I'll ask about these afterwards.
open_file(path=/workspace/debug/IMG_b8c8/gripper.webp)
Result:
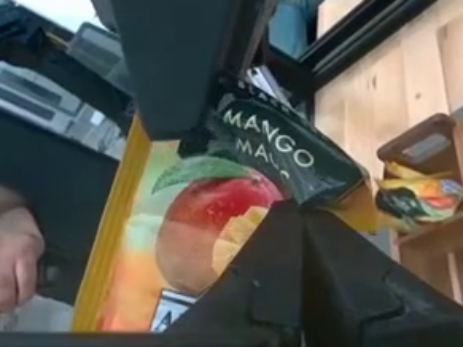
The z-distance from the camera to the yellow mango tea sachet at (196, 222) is 109 millimeters.
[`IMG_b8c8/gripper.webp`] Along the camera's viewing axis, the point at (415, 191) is 401 millimeters out.
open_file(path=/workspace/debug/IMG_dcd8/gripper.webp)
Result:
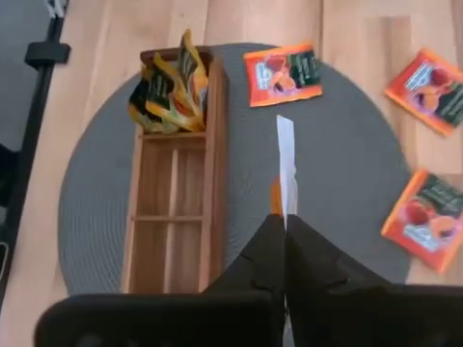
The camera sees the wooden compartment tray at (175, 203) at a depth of 324 millimeters.
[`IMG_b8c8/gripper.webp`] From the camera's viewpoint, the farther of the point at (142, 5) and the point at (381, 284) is the point at (142, 5).
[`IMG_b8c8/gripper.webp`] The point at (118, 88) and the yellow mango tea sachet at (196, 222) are 731 millimeters apart.
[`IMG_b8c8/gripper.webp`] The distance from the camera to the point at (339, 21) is 675 millimeters.
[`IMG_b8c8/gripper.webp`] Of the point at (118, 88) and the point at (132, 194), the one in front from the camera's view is the point at (132, 194).
